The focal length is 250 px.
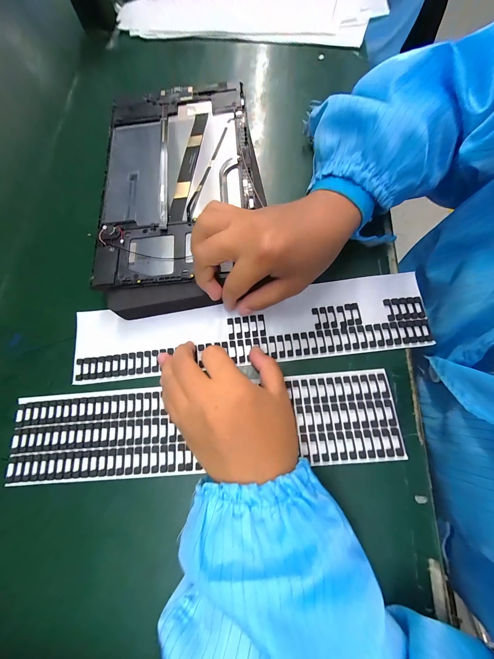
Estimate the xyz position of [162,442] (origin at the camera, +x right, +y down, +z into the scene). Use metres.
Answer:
(-0.068, 0.091, 0.204)

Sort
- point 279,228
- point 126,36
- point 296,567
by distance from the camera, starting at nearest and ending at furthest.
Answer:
1. point 296,567
2. point 279,228
3. point 126,36

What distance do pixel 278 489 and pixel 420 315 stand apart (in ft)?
0.613

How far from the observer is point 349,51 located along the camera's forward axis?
1.067 ft

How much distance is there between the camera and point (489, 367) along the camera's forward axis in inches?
7.05

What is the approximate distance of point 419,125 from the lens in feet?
0.526

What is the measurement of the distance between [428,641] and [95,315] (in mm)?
315

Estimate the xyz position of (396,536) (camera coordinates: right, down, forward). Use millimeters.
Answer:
(108, 149, 181)

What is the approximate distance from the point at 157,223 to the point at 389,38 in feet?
2.878

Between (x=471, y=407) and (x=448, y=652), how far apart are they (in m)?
0.128

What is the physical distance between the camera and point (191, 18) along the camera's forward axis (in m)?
0.404

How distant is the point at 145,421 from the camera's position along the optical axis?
8.25 inches

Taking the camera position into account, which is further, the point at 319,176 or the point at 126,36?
the point at 126,36

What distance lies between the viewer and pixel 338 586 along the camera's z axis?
0.400 ft

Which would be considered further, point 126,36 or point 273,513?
point 126,36

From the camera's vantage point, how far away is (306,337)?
0.221 meters

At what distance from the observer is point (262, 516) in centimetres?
14.0

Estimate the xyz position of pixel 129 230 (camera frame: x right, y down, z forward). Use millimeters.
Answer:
(-110, -93, 235)

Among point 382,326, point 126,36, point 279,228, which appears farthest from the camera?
point 126,36

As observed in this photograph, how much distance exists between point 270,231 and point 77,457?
0.229 metres

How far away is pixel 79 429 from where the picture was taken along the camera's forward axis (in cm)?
21.1

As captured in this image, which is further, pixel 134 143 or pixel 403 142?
pixel 134 143

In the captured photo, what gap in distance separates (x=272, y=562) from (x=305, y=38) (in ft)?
1.797
